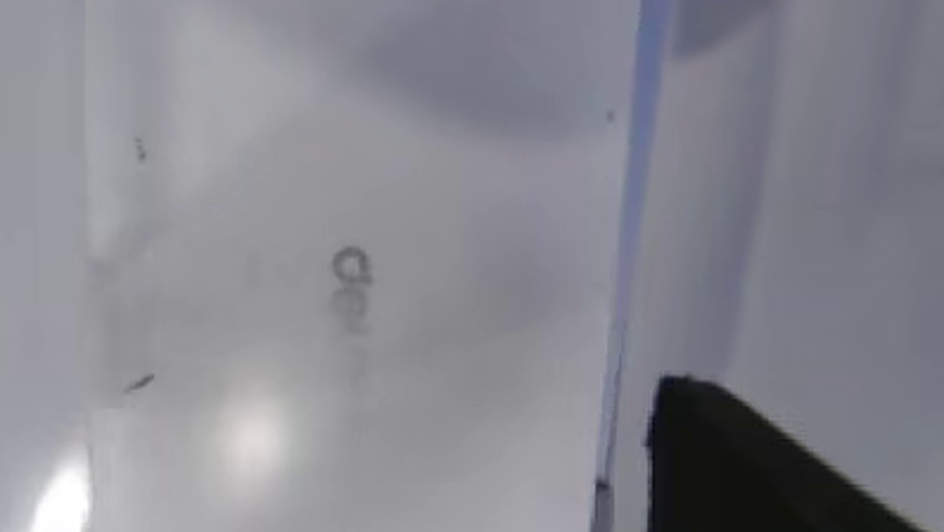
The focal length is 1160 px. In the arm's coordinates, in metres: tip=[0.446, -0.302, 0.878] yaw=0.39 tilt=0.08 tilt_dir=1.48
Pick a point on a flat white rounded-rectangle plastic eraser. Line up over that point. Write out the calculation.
Flat white rounded-rectangle plastic eraser: at (361, 233)
Spot straight below the gripper: (300, 385)
Offset right in the image ≈ 0.007 m
Offset up in the image ≈ 0.019 m
Image right, in the arm's axes = (cos(yaw), sin(yaw)) = (cos(0.39), sin(0.39)) = (0.925, 0.380)
Image up, in the arm's axes = (-sin(yaw), cos(yaw)) = (-0.380, 0.925)
Move = offset right × image right + offset up × image up = 0.007 × (0.925, 0.380) + 0.019 × (-0.380, 0.925) = (-0.001, 0.020) m
Goal = tip + move = (0.446, -0.302) + (-0.001, 0.020) = (0.445, -0.282) m
Distance to move = √((-0.001)² + 0.020²) = 0.02002 m
Lined up before moving (within 0.02 m)? 0.02002 ≥ 0.02, so no
